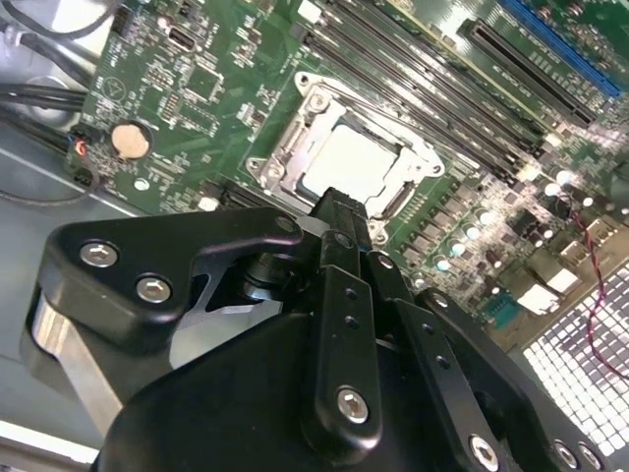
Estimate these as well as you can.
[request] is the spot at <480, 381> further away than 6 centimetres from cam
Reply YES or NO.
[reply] YES
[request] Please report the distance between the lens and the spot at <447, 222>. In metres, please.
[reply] 0.253 metres
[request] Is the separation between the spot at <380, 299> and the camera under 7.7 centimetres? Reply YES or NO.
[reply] NO
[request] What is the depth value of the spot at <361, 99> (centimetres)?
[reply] 21.5 centimetres
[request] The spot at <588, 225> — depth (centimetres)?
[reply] 24.1 centimetres
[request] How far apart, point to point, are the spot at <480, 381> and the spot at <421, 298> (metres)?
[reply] 0.029 metres
